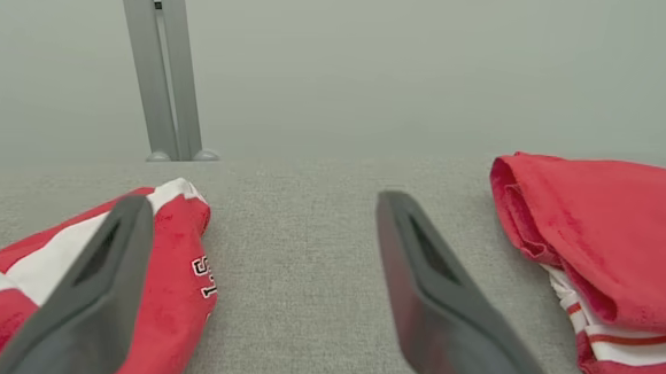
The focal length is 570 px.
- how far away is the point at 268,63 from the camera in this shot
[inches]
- 29.1 inches
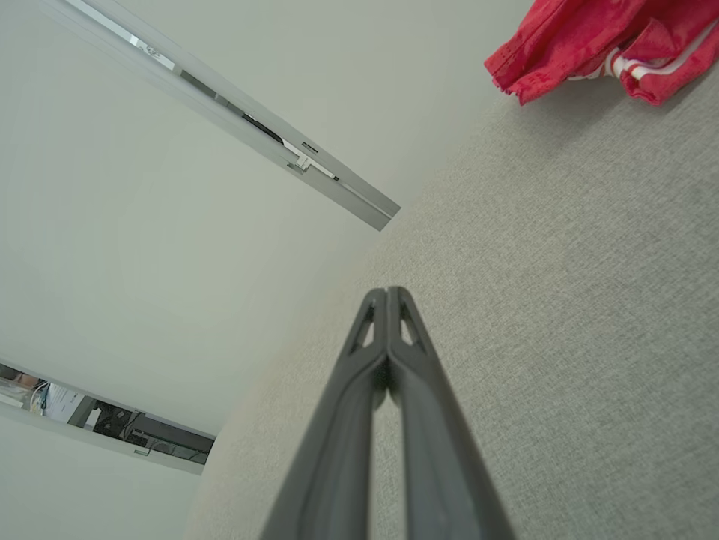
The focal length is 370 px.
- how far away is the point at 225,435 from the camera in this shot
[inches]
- 25.9 inches
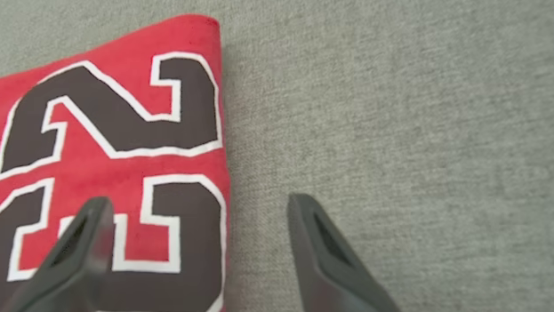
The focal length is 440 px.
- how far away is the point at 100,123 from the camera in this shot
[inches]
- 5.2 inches
